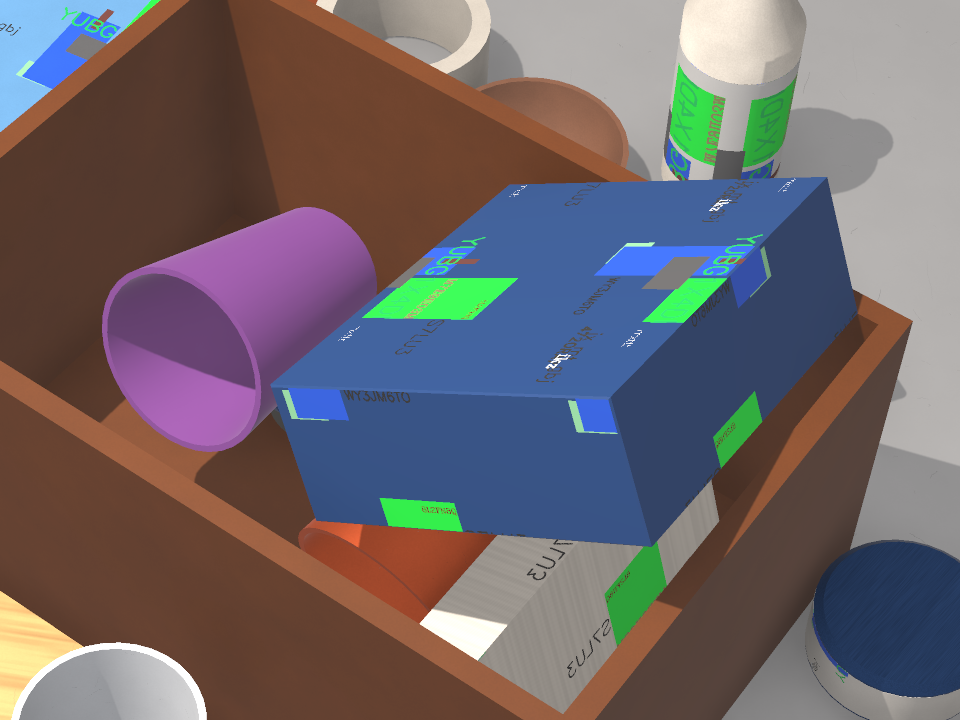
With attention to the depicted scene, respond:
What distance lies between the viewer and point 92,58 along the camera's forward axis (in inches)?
43.76

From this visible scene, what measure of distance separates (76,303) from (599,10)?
1.252ft

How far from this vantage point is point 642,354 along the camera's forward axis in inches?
35.40

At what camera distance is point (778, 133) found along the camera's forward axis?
126.7 cm

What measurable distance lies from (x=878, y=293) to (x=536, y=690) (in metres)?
0.343

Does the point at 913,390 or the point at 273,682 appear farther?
the point at 913,390

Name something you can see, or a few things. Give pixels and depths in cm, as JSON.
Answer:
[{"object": "box", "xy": [571, 359], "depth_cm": 91.2}]

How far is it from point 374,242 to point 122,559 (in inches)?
10.28

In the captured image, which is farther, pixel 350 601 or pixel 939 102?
pixel 939 102

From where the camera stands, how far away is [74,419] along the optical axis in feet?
3.213

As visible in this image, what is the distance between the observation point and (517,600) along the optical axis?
3.334 feet

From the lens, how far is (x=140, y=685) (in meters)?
0.995

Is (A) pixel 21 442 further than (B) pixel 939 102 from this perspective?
No

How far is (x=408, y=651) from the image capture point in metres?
0.919

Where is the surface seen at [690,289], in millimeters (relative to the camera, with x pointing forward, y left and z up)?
(941, -82, 27)

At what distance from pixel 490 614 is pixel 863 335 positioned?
0.655ft

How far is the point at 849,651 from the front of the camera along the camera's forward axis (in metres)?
1.086

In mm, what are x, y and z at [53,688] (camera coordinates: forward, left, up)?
(980, 172, -133)
